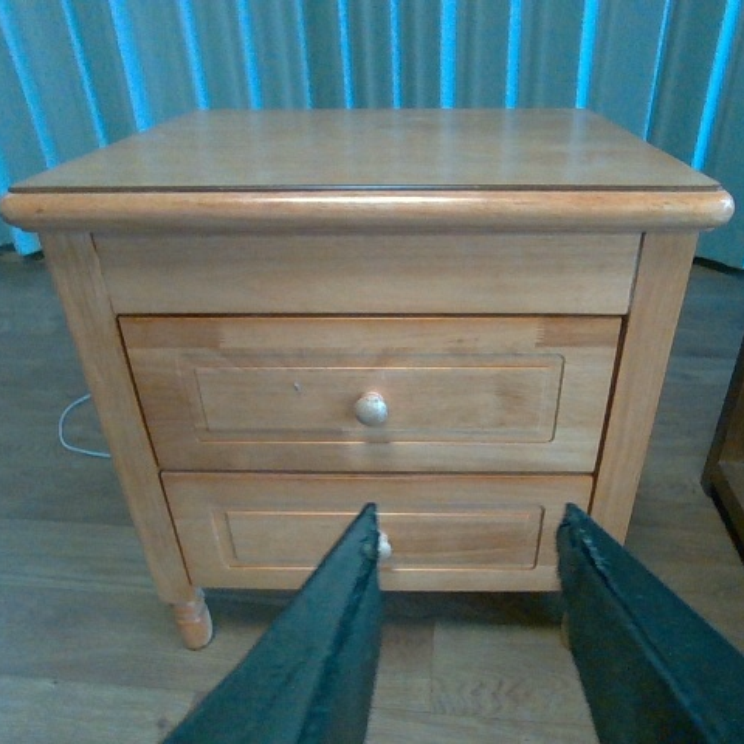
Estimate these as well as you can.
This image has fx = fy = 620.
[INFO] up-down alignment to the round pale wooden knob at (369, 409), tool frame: 7.2 inches down
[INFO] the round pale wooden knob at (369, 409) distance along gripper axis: 12.4 inches
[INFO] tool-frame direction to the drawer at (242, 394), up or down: down
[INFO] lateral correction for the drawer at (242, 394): left
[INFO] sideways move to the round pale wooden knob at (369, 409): 1.5 inches left
